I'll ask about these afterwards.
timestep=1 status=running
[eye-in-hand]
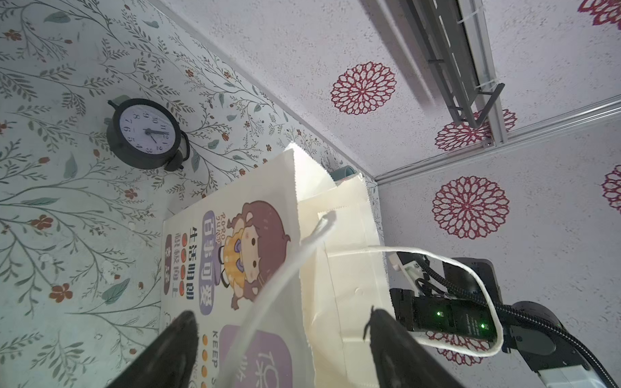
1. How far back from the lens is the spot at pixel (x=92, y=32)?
0.301 metres.
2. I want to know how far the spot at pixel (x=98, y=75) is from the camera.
0.295 metres.
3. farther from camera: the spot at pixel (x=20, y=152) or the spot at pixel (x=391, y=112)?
The spot at pixel (x=391, y=112).
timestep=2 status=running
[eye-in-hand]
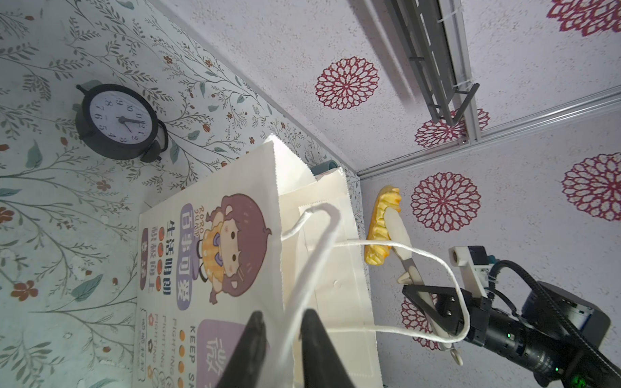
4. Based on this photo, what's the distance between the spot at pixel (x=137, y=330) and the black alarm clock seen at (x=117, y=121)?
0.255 metres.
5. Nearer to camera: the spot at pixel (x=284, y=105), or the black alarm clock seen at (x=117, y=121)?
The black alarm clock seen at (x=117, y=121).
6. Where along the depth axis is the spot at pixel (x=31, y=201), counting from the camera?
0.217 metres.
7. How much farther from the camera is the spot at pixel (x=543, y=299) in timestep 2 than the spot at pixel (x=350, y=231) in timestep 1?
0.121 metres.
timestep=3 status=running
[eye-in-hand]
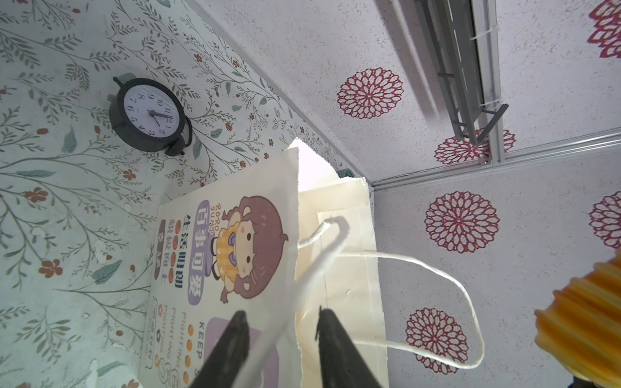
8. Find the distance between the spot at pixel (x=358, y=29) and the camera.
0.494 metres.
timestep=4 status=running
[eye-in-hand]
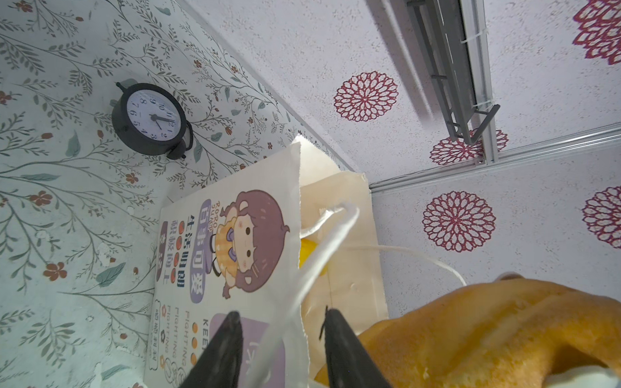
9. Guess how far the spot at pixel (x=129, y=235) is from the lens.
0.277 metres.
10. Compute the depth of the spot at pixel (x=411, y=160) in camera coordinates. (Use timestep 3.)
0.899 metres.
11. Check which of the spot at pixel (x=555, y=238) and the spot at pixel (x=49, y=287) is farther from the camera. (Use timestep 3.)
The spot at pixel (x=555, y=238).
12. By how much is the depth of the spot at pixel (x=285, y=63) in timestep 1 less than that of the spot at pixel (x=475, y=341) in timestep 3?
0.167 metres.
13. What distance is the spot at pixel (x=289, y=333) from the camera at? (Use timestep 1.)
0.131 metres.
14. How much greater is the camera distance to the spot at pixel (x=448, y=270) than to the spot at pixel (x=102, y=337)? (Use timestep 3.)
0.579 metres.
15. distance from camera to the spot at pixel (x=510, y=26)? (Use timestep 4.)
0.487 metres.
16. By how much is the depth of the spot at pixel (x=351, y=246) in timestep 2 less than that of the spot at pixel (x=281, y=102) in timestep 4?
0.386 metres.
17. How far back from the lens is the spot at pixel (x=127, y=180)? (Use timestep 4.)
0.287 metres.
